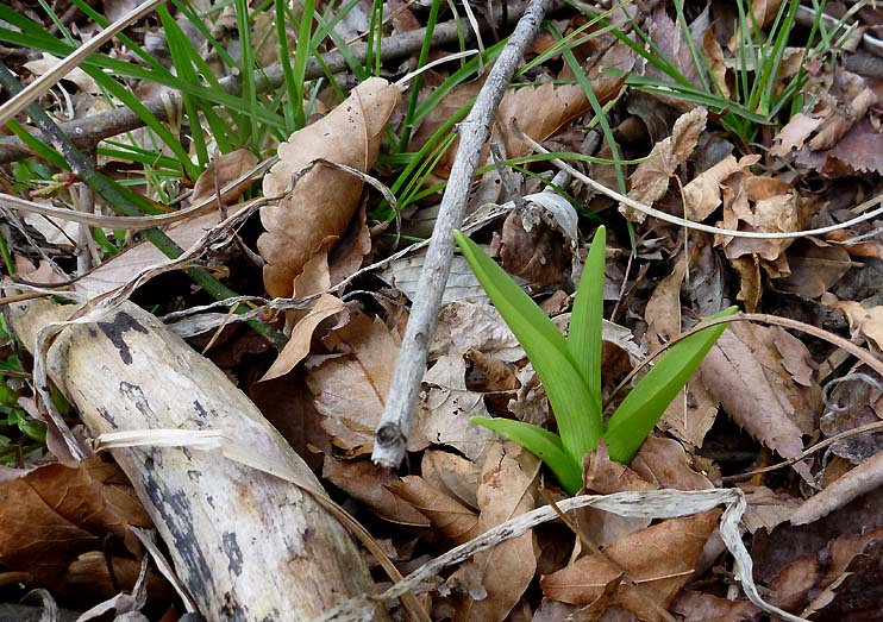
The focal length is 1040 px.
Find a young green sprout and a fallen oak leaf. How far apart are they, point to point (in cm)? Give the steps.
Young green sprout: pixel (581, 370), depth: about 33.1 cm
Fallen oak leaf: pixel (321, 182), depth: about 41.0 cm
Offset across the image: about 11.5 cm
Depth offset = 41.0 - 33.1 = 7.9 cm
Straight-line distance = sqrt(offset across the image^2 + depth offset^2) = sqrt(11.5^2 + 7.9^2) = 14.0 cm
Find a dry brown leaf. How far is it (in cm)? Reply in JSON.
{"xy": [528, 108], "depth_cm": 45.6}
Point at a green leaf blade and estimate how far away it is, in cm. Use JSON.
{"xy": [542, 352], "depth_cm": 31.4}
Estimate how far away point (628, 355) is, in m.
0.378
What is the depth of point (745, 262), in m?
0.414
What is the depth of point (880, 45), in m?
0.476
